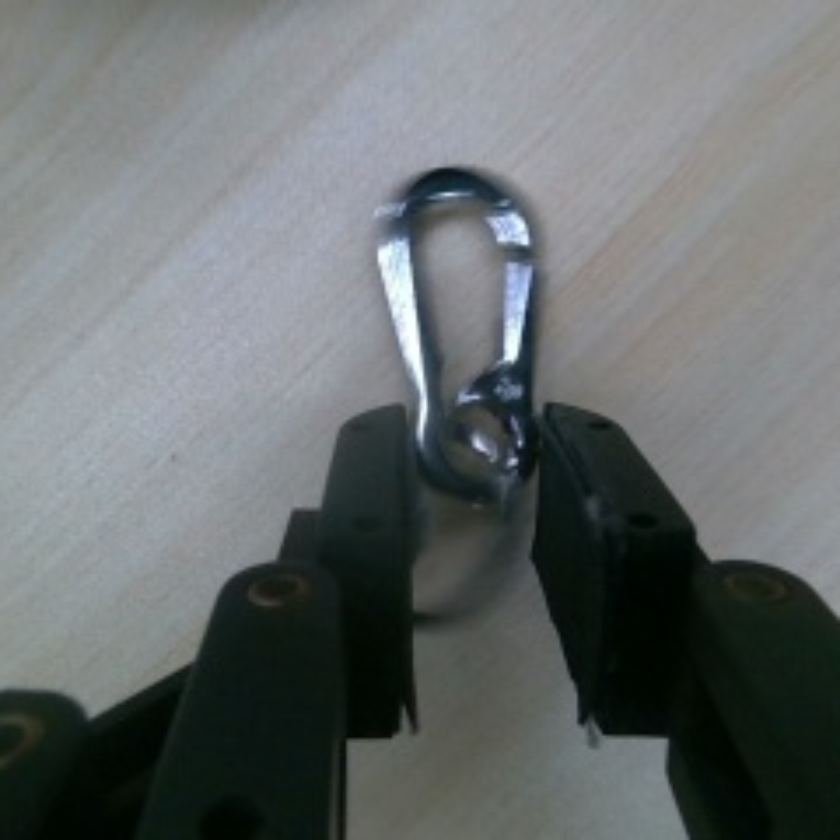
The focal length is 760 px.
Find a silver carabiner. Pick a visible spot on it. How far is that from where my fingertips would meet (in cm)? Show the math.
Where the fingertips would meet: pixel (467, 470), depth ≈ 11.4 cm
Silver carabiner: pixel (477, 439), depth ≈ 11.7 cm
Ahead = object depth - fingertip depth = 11.7 - 11.4 = 0.3 cm
Right of the fingertips ≈ 0.2 cm
Down from the fingertips ≈ -0.5 cm
Distance = √(ahead² + right² + down²) = √(0.3² + 0.2² + (-0.5)²) = 0.6 cm
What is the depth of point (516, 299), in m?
0.117
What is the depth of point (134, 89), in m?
0.114
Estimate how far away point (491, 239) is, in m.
0.116
